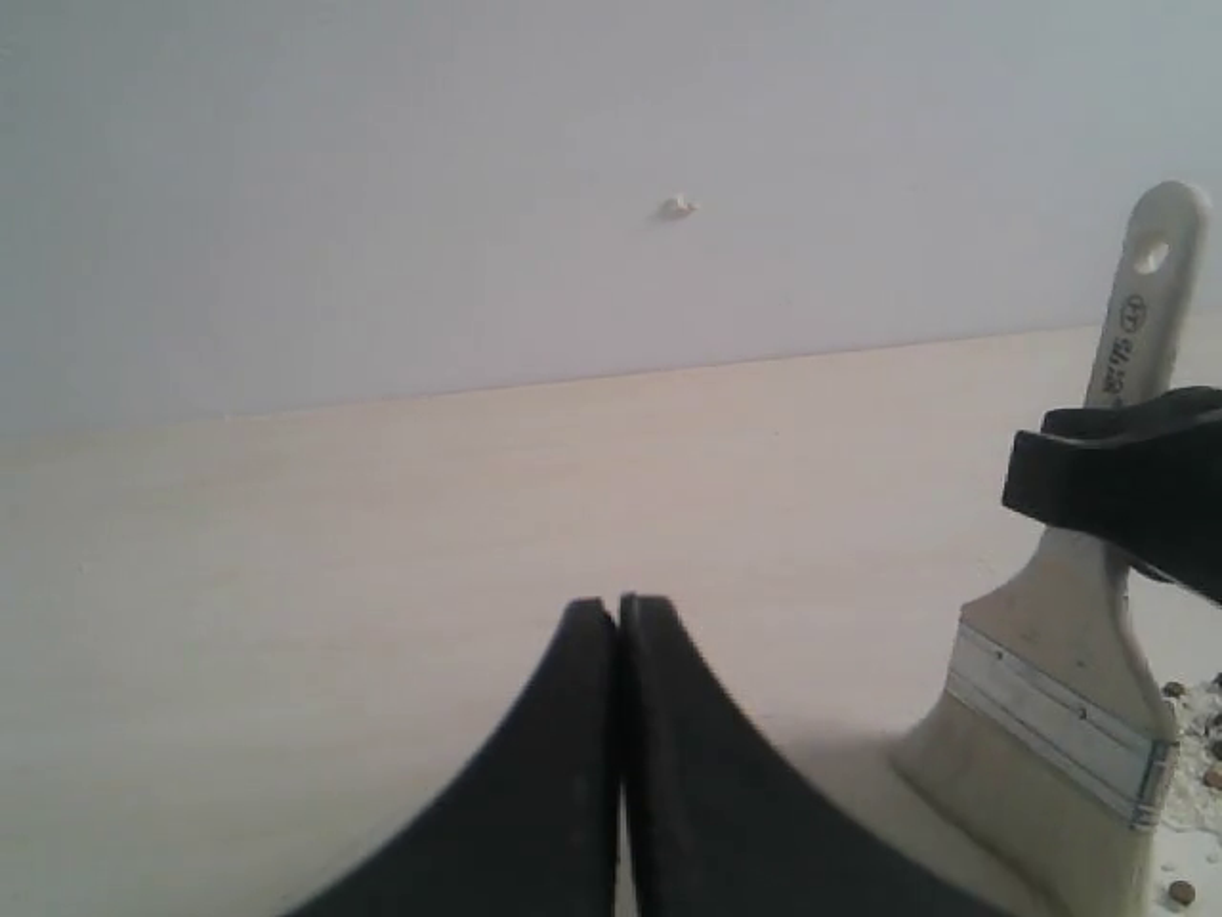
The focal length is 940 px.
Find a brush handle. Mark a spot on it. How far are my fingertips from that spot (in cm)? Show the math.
Where the fingertips would meet: pixel (620, 666), depth ≈ 12.0 cm
Brush handle: pixel (1159, 256), depth ≈ 24.5 cm
Forward = object depth - fingertip depth = 24.5 - 12.0 = 12.5 cm
Right of the fingertips ≈ 14.1 cm
Down from the fingertips ≈ -7.3 cm
Distance = sqrt(forward^2 + right^2 + down^2) = sqrt(12.5^2 + 14.1^2 + (-7.3)^2) = 20.2 cm
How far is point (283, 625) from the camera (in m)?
0.476
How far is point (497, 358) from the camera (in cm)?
70.9
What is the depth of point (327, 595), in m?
0.497
